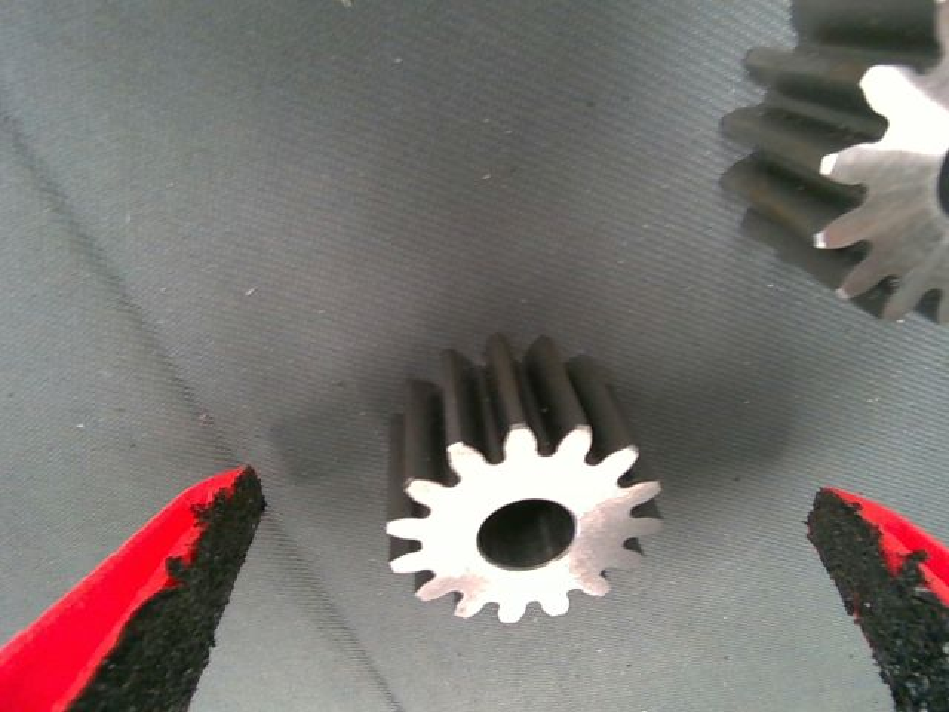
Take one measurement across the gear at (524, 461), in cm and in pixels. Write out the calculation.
Physical span ≈ 3.9 cm
Edge pixels: (524, 359), (524, 611)
Span in pixels = 611 - 359 = 252 px
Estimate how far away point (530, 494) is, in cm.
7.6
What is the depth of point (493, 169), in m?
0.08
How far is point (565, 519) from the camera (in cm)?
8.4
